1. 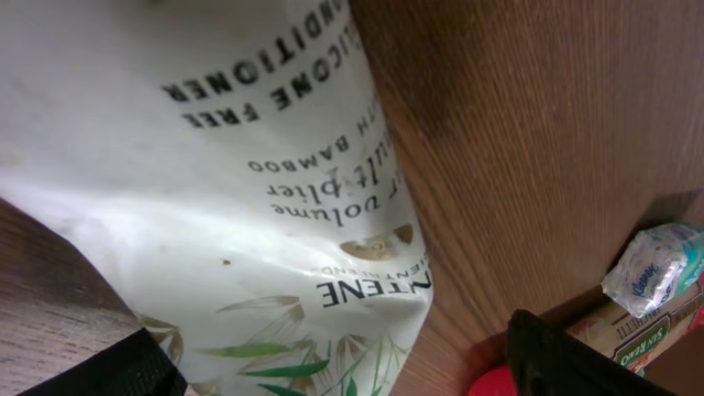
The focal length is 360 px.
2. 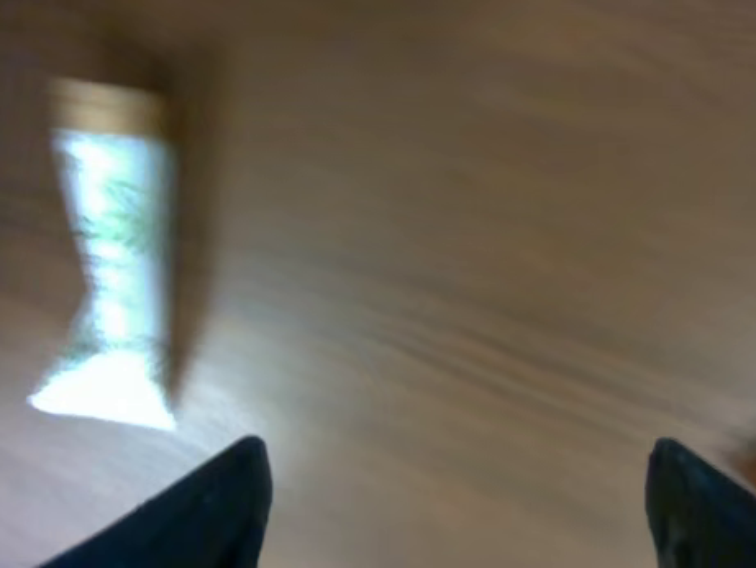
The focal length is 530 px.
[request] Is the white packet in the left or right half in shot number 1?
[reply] right
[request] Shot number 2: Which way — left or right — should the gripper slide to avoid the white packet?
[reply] right
